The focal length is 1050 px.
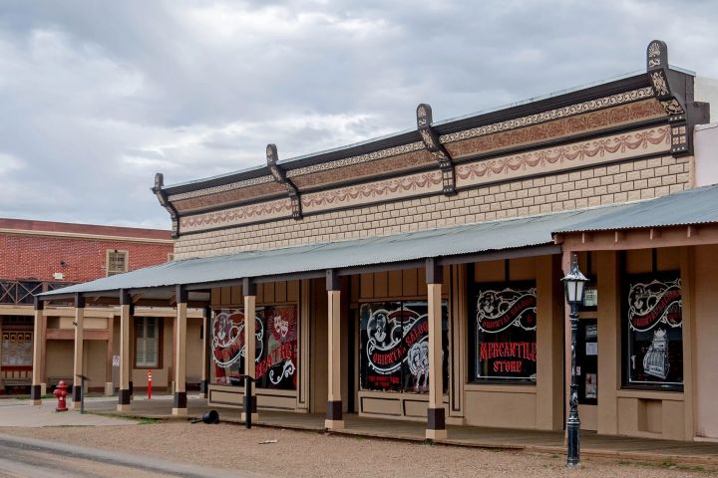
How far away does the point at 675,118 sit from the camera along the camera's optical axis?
17078 millimetres

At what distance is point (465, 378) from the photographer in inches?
814

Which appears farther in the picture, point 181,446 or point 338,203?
point 338,203

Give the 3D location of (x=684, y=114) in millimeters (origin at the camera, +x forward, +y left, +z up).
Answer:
(16953, -5270, 2026)

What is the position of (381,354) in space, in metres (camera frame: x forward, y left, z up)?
(23.12, -0.50, -2.54)

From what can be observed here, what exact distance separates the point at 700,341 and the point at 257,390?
13.1m

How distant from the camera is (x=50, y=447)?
17734 mm

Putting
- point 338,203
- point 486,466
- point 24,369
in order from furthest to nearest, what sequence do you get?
point 24,369
point 338,203
point 486,466

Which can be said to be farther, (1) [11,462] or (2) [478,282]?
(2) [478,282]

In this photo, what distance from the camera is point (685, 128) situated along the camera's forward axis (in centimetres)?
1692

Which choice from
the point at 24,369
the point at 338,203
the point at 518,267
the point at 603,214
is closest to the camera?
the point at 603,214

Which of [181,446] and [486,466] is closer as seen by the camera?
[486,466]

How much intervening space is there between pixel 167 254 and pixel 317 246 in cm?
2109

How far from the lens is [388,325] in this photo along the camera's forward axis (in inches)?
910

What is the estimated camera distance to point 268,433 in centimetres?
1986

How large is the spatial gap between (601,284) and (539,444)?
3548mm

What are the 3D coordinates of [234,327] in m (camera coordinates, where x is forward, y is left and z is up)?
(27.42, 3.25, -2.31)

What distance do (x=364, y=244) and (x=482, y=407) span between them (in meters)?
4.44

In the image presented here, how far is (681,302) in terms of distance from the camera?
54.8ft

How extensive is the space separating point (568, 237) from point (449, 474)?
12.6 ft

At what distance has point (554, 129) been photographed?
19219mm

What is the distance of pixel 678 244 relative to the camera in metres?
13.8

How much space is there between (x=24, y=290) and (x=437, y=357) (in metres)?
24.6
